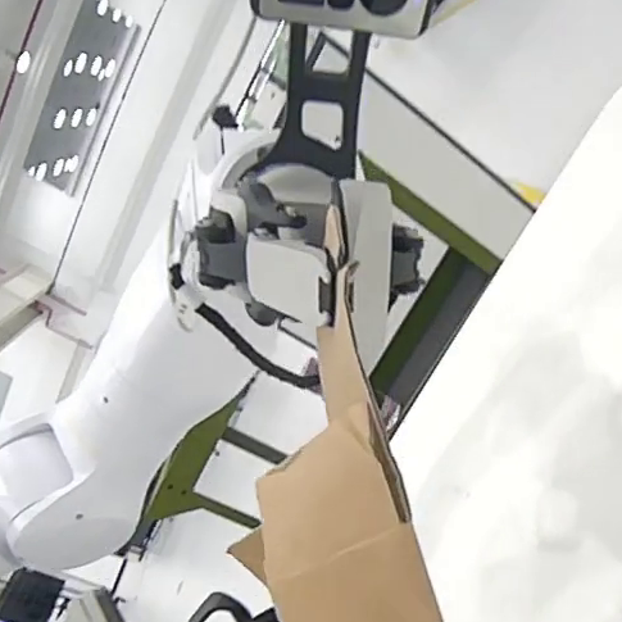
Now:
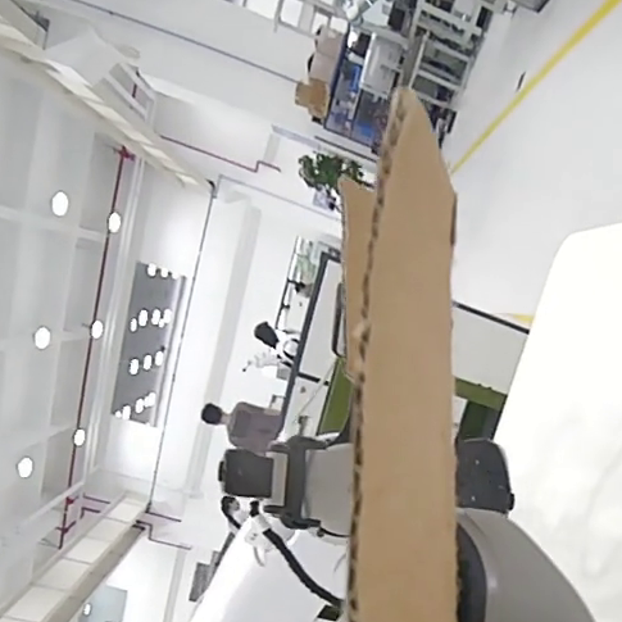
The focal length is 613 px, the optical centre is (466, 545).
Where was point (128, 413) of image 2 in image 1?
[44, 173]
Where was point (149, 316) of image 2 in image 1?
[88, 62]
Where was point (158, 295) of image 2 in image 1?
[104, 40]
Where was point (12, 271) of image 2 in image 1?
out of view
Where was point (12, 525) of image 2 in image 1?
out of view
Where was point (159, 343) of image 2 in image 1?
[95, 98]
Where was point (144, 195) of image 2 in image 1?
out of view
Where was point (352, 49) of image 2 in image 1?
out of view
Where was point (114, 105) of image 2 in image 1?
out of view
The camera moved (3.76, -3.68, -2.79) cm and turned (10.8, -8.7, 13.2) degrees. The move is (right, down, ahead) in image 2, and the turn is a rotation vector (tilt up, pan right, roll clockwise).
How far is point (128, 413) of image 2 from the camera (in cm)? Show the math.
In image 1: (44, 173)
Lens distortion: too large to triangulate
Estimated depth ≈ 559.6 cm
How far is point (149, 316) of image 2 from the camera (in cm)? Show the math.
In image 1: (88, 62)
Lens distortion: too large to triangulate
Estimated depth ≈ 545.0 cm
